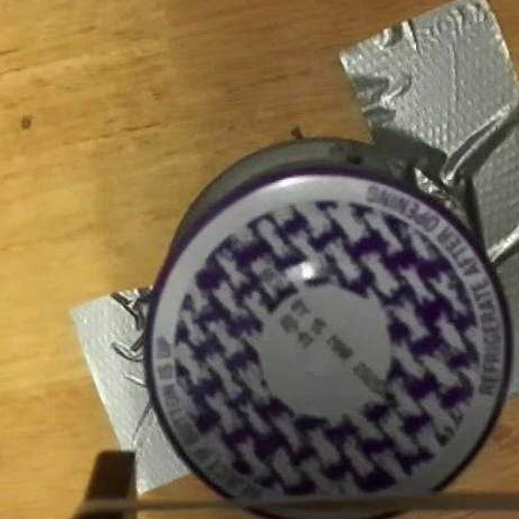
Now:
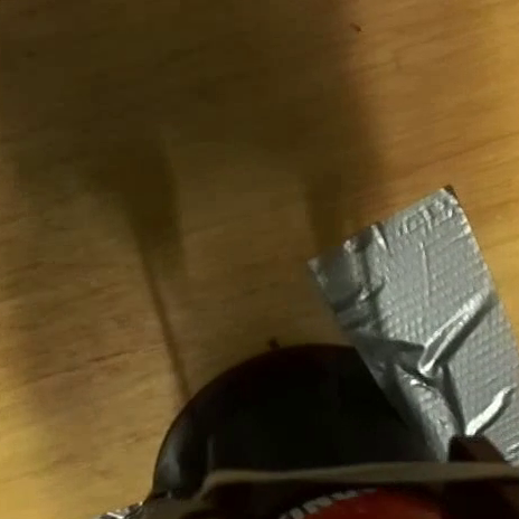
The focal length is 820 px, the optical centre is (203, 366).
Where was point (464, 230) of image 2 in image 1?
[495, 37]
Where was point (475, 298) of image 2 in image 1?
[504, 109]
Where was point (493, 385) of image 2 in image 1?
[518, 208]
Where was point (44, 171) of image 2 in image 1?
out of view
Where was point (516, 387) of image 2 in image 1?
out of view
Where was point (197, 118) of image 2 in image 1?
out of view
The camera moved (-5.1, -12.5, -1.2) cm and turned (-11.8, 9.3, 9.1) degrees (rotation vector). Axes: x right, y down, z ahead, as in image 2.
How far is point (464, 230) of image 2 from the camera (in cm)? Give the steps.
Match in image 1: (495, 37)
Lens distortion: small
Corrected for the turn = (495, 37) rotated by (11.8, -9.3, -9.1) degrees = (304, -197)
Disparity in y = -197 - 230 = -427 px
Pixels from centre = -197 - 366 = -563 px
Depth = (focal length * move down - pixels from centre * move ahead) / disparity = (820 * (-12.5) - (-563) * (-1.2)) / (-427) = (-10250 - 675.6) / (-427) = -10925.6 / (-427) = 25.6 cm
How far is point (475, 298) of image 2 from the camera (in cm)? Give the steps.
Match in image 1: (504, 109)
Lens distortion: small
Corrected for the turn = (504, 109) rotated by (11.8, -9.3, -9.1) degrees = (322, -114)
Disparity in y = -114 - 298 = -412 px
Pixels from centre = -114 - 366 = -480 px
Depth = (focal length * move down - pixels from centre * move ahead) / disparity = (820 * (-12.5) - (-480) * (-1.2)) / (-412) = (-10250 - 576) / (-412) = -10826 / (-412) = 26.3 cm
